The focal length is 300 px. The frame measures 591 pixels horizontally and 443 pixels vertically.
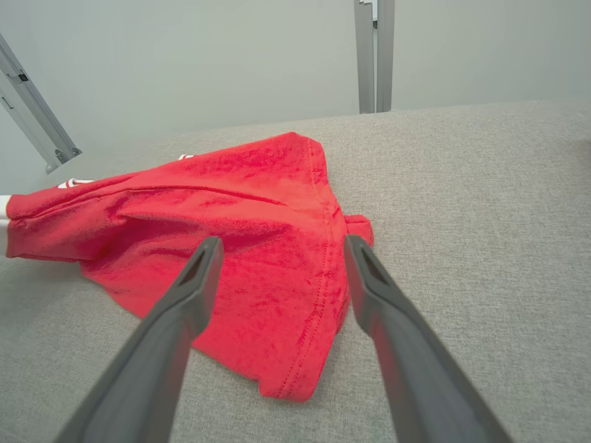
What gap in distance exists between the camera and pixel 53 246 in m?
0.249

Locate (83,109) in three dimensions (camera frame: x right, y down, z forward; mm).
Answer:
(-667, -355, 891)

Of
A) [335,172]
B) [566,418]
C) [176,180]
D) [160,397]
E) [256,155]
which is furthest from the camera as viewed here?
[335,172]

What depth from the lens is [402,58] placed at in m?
0.665

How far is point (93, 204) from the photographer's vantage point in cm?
24.3

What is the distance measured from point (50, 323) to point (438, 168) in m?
0.408

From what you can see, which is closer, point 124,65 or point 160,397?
point 160,397

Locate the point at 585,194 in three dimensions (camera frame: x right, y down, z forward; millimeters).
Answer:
(241, -23, 261)

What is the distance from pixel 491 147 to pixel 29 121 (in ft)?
3.767

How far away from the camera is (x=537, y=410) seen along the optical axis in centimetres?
16.8

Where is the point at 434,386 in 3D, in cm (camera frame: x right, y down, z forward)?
(2.8, 3.4, 6.4)

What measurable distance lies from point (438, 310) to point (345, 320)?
62 millimetres

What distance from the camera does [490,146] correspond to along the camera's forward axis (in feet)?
1.089

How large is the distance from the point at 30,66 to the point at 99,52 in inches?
10.45

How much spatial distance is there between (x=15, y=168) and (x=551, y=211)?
45.06 inches

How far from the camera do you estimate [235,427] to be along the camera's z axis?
0.621 ft

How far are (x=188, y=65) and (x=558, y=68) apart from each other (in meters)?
0.816

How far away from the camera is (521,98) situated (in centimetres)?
67.1

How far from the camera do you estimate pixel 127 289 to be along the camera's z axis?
25.7 centimetres

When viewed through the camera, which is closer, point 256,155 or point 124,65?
point 256,155

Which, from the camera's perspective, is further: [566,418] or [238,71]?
[238,71]

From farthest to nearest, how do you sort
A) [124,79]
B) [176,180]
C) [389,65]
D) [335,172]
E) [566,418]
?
[124,79]
[389,65]
[335,172]
[176,180]
[566,418]

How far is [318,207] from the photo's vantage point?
9.99 inches
